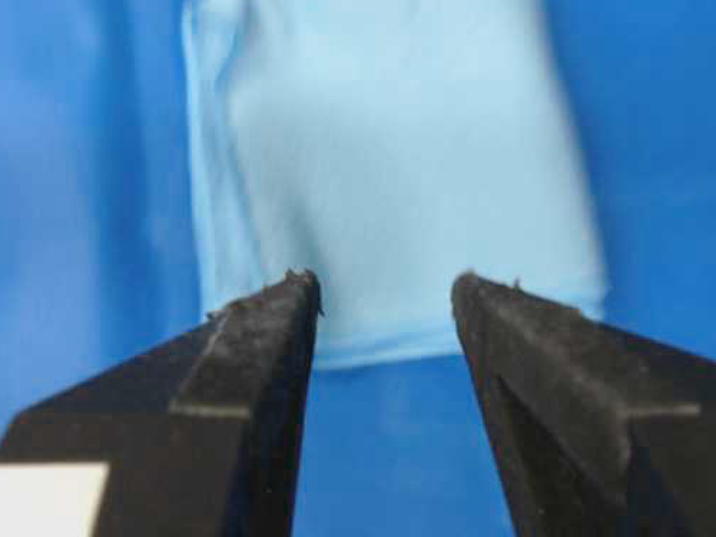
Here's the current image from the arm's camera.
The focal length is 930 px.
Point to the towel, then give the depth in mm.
(394,141), 343 mm
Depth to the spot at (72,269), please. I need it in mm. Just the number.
338
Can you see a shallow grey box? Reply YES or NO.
NO
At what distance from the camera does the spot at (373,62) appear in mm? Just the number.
348
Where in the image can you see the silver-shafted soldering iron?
Not in frame
